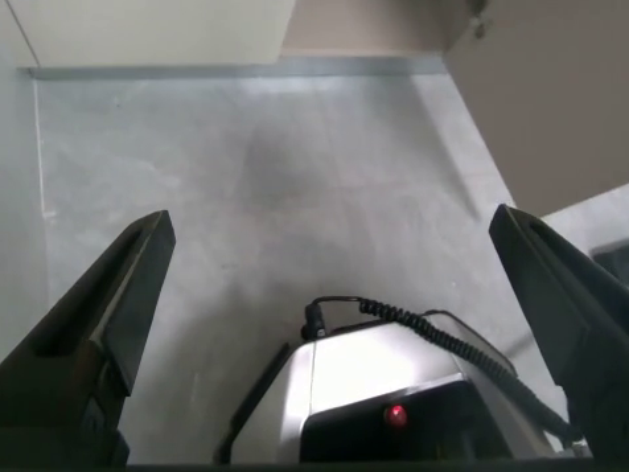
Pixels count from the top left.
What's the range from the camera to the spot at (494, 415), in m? ~0.584m
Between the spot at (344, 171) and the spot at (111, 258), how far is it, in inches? ~30.9in
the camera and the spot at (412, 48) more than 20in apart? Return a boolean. true
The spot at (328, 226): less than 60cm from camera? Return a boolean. false
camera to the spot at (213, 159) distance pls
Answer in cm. ~81.6cm
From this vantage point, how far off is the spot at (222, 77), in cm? ~86.1cm
